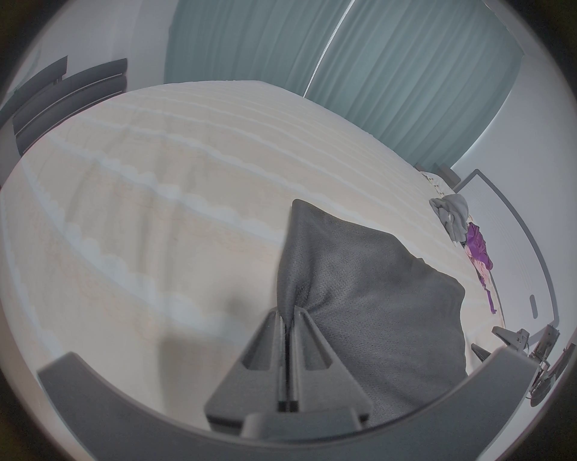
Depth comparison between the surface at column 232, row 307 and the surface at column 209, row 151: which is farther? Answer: My answer is the surface at column 209, row 151.
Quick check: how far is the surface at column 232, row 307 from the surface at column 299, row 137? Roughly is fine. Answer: Estimated: 308 mm.
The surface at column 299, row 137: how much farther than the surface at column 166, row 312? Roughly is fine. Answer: 212 mm behind.
